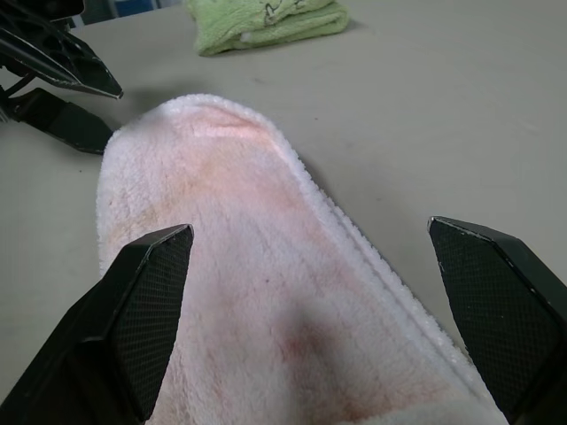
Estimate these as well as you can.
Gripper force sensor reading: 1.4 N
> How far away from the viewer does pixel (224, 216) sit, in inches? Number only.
6.6
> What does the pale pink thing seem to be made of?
Soft, fluffy fabric
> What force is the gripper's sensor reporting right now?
The gripper's force sensor reads 1.4 N.
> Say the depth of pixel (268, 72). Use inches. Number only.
11.8
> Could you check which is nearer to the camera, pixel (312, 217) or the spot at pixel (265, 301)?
spot at pixel (265, 301)
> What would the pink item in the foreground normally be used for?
Drying or wiping things
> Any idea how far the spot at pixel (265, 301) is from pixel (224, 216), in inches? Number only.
1.9
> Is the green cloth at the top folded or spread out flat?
The green cloth is folded up.
